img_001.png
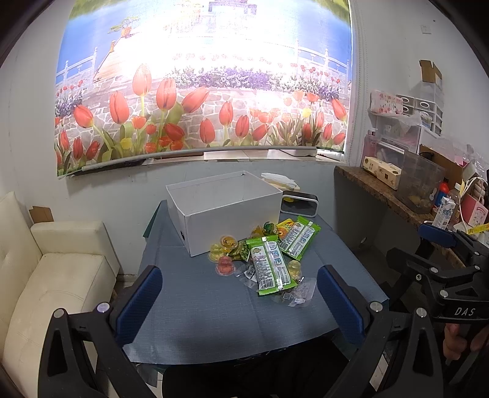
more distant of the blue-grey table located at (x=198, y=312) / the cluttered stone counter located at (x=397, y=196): the cluttered stone counter
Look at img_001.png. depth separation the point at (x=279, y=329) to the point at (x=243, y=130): 43.0 centimetres
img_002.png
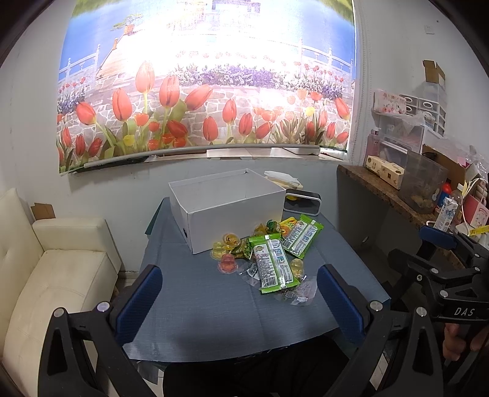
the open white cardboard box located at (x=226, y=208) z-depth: 43.9 centimetres
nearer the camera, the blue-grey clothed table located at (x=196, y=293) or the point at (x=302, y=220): the blue-grey clothed table located at (x=196, y=293)
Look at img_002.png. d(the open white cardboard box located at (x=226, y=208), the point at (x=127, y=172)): 56.0 centimetres
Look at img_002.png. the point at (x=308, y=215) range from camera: 62.8 centimetres
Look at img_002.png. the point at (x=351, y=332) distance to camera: 6.1 centimetres
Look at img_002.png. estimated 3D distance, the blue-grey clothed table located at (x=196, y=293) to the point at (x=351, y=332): 34.4 centimetres
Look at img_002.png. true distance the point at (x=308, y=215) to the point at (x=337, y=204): 50.6 centimetres
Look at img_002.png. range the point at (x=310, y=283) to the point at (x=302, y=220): 20.5 centimetres
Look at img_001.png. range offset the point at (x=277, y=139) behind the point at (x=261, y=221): 25.1 centimetres
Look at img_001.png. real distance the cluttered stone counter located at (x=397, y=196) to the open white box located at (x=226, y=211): 66.8 centimetres
